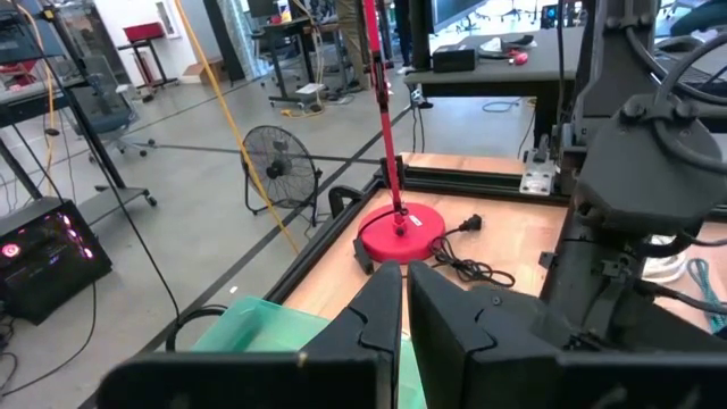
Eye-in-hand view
What lateral offset do the fingertips have to make up to be aligned with the teal bin @ x=258, y=327? left 5.9 inches
How far ahead of your fingertips is the teal bin @ x=258, y=327, counting only the way the gripper faces? 11.6 inches
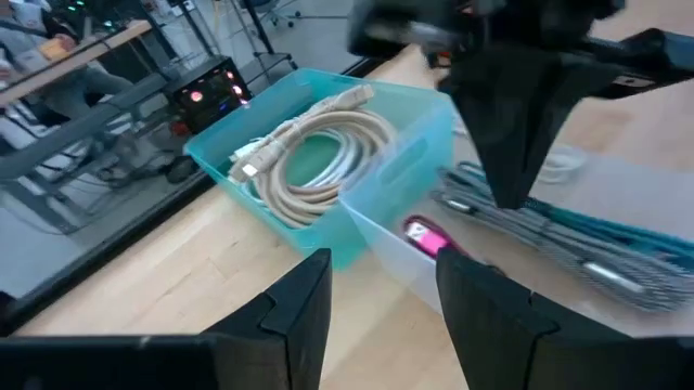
What lateral offset do the fingertips have to make up to be aligned with the teal bin @ x=401, y=109? right 1.6 inches
How far ahead of your fingertips is the teal bin @ x=401, y=109, counting only the way the gripper faces? 10.7 inches
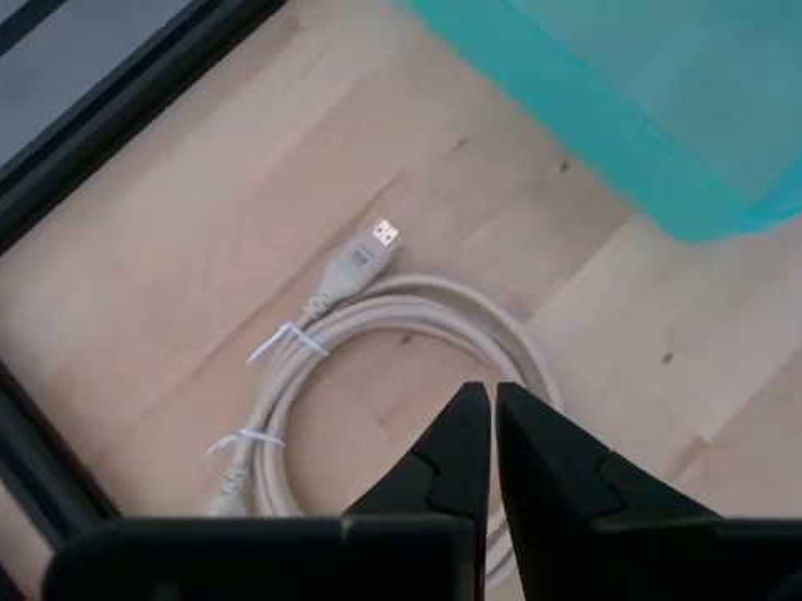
What lateral offset do the fingertips have to make up to be aligned with the teal bin @ x=720, y=101? right 5.0 inches
How far ahead of your fingertips is the teal bin @ x=720, y=101, counting only the way the gripper faces? 7.1 inches
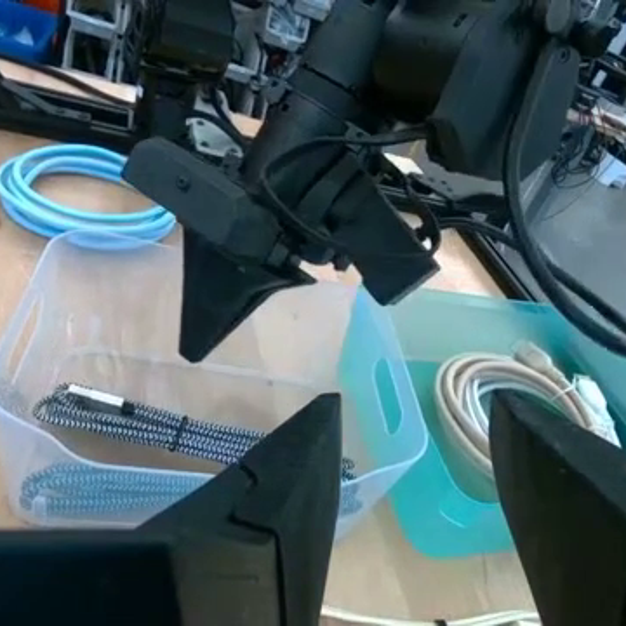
What lateral offset do the fingertips have to make up to be aligned with the teal bin @ x=451, y=324? right 2.5 inches
How far ahead of your fingertips is the teal bin @ x=451, y=324, counting only the way the gripper faces? 13.1 inches
